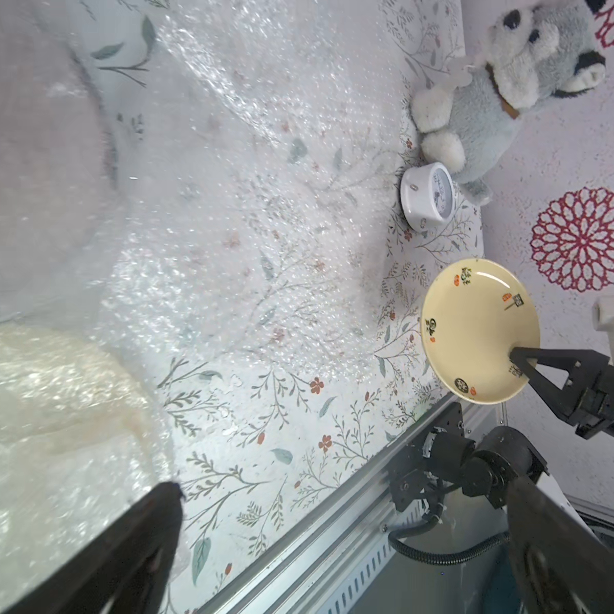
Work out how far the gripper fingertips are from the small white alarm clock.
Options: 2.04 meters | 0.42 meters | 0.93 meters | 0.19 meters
0.42 meters
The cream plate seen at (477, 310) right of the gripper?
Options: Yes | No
Yes
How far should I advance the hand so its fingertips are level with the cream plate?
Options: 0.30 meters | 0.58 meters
0.30 meters
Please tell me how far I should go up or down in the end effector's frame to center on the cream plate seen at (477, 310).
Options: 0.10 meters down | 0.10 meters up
0.10 meters down
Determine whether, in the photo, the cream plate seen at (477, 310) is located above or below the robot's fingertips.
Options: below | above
above
